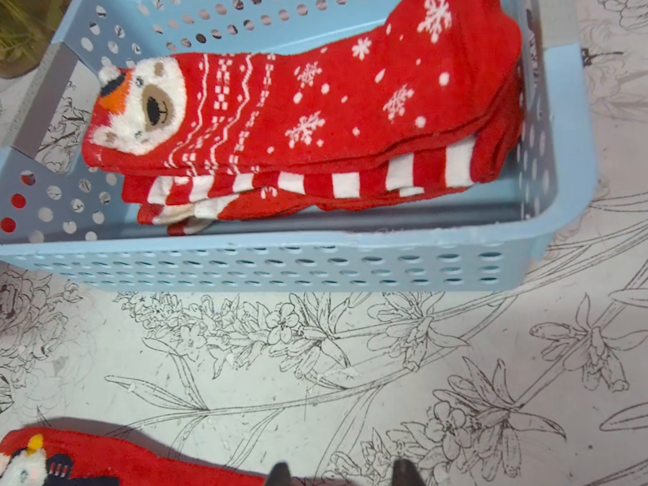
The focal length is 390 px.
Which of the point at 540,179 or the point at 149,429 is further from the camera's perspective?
the point at 149,429

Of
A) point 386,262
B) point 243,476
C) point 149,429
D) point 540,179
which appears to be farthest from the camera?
point 149,429

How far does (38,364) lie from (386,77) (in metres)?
0.291

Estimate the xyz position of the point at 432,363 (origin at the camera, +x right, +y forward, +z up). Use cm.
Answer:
(5.3, 18.6, -5.5)

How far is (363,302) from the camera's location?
213 millimetres

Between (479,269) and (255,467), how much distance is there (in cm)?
14.4

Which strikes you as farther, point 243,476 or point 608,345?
point 243,476

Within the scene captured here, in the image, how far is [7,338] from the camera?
0.994 ft

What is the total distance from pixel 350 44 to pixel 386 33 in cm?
2.0

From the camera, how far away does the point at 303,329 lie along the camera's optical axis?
0.219m

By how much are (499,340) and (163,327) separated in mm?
200

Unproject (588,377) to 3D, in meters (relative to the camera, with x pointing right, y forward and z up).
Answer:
(0.113, 0.161, -0.054)

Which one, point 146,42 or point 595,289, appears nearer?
point 595,289

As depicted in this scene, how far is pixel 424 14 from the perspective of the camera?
0.180 metres

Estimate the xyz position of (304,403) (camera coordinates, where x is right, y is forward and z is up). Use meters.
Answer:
(-0.010, 0.202, -0.078)

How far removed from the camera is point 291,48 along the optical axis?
0.312 metres

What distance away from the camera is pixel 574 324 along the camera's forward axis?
171mm

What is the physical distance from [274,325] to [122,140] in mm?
136

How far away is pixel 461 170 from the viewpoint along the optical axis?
17.8cm

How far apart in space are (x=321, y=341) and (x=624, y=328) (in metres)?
0.141

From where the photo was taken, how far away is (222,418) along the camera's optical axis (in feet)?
0.707

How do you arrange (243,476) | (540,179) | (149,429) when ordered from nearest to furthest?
1. (540,179)
2. (243,476)
3. (149,429)

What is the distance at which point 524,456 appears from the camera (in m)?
0.158
